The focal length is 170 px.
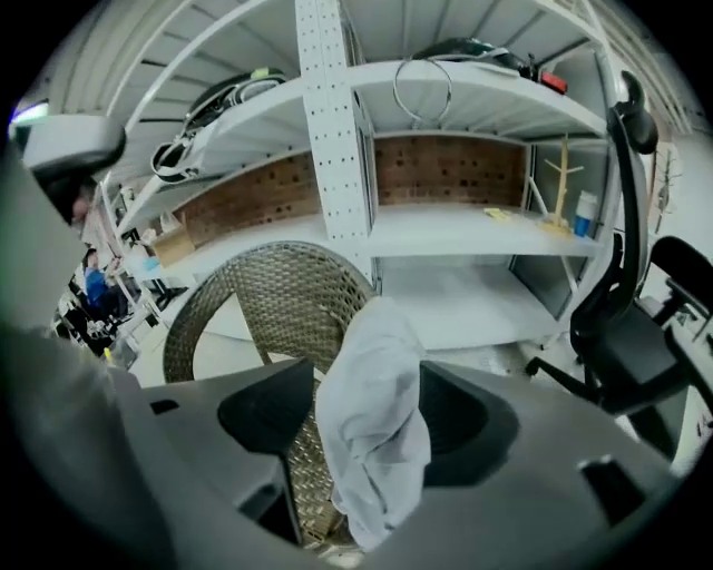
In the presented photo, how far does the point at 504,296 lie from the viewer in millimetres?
740

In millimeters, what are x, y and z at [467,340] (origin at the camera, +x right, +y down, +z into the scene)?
(427, 237, 592)

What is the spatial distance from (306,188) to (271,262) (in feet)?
2.84

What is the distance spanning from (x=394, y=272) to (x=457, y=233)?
0.67 m

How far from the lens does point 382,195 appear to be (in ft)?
3.06

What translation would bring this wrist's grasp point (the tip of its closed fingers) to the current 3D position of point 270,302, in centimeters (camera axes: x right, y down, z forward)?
(-19.2, -0.8, 23.2)

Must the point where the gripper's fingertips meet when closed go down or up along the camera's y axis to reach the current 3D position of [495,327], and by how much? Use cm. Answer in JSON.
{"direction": "down", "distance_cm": 14.9}

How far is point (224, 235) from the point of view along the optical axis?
102.8 centimetres

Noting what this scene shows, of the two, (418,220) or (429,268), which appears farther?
(429,268)

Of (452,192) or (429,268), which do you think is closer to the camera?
(452,192)

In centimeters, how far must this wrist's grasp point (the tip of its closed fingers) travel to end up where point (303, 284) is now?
22.5

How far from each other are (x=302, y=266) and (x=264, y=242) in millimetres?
447

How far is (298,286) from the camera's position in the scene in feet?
1.01

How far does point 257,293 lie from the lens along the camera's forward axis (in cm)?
33.6

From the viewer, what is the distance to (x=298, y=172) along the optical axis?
900 millimetres

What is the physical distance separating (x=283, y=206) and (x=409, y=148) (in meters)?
0.87

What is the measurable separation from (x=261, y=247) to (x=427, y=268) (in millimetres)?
989

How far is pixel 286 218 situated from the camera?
1.04 m

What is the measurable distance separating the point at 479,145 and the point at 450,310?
948 millimetres

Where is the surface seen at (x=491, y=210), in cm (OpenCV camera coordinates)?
(51.8, -28.1, 54.0)

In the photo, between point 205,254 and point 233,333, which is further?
point 233,333

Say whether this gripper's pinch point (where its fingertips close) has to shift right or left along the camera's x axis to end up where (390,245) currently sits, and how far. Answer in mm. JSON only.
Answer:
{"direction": "right", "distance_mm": 82}

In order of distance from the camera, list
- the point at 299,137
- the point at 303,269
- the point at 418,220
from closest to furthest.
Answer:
the point at 303,269 < the point at 418,220 < the point at 299,137

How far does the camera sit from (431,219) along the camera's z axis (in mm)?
543

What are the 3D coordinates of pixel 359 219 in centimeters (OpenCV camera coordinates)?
(-0.5, -15.2, 39.9)

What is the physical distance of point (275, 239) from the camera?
0.60 meters

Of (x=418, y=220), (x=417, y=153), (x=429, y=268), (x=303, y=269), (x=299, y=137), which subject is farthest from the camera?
(x=429, y=268)
